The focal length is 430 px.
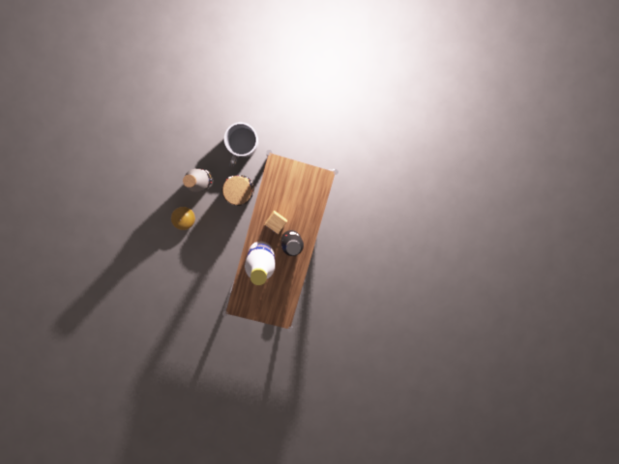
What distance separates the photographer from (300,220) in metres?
1.01

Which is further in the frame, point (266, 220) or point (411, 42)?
point (411, 42)

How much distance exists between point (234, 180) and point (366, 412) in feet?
2.84

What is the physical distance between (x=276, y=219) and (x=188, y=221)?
15.09 inches

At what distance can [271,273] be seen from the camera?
2.846 ft

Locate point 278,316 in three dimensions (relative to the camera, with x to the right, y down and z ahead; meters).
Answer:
(-0.075, 0.202, 1.035)

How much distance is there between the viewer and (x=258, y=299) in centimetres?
102.5

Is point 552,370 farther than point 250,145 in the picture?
Yes

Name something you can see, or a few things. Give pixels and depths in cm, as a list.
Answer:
- bottle (291,243): 90.5 cm
- jar (238,189): 114.6 cm
- mug (241,141): 126.4 cm

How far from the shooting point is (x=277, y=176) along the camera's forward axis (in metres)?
0.99

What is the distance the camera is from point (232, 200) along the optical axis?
1148 mm

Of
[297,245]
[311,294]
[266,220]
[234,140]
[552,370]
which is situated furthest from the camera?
[552,370]

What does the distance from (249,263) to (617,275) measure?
4.207 ft

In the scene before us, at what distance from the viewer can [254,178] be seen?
1.28 m

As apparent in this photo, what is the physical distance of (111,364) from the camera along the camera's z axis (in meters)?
1.32

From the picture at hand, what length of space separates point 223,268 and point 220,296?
0.289 ft

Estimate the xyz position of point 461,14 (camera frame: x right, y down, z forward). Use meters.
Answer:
(0.449, -0.641, 1.278)

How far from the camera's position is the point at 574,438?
1.50 metres
